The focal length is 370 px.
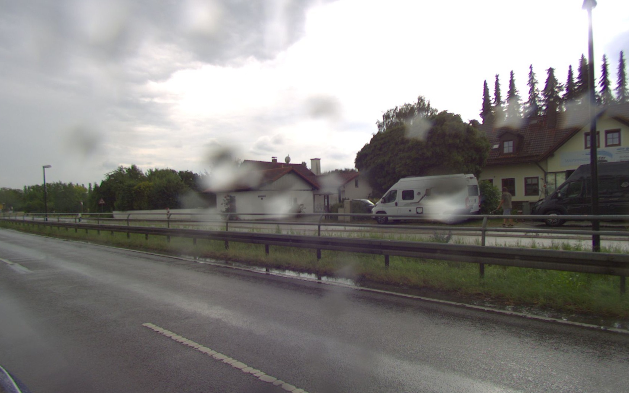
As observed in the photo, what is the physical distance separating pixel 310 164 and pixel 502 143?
29.9 metres

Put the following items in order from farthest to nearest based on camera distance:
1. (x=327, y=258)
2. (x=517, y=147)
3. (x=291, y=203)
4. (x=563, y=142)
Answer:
(x=291, y=203) → (x=517, y=147) → (x=563, y=142) → (x=327, y=258)

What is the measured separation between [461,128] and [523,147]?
10.1m

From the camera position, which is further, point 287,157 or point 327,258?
point 287,157

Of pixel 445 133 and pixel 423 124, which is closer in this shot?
pixel 445 133

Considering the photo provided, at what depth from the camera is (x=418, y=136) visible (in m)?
23.7

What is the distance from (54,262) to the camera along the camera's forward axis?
10712 mm

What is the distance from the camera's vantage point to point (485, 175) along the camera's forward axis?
30865mm

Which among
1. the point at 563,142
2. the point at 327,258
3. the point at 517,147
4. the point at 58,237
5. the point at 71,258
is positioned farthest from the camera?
the point at 517,147

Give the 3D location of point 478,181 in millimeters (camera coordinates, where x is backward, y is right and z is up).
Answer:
(-20431, 8992, 784)

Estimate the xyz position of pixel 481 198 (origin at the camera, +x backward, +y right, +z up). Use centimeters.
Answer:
(-2058, 925, -10)

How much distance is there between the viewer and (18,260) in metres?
11.2

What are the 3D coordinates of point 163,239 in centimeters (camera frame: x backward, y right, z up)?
(-1641, -672, -188)

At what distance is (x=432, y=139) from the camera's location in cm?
2311

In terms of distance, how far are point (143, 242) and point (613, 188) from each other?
62.5 ft

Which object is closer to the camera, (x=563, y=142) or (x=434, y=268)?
(x=434, y=268)

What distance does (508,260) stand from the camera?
608cm

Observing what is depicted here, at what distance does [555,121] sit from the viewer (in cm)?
3057

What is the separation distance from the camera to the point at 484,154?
2435 centimetres

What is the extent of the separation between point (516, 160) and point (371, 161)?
11973 millimetres

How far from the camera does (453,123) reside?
75.6 feet

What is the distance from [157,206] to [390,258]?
36.8 m

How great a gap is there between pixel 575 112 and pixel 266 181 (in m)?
26.5
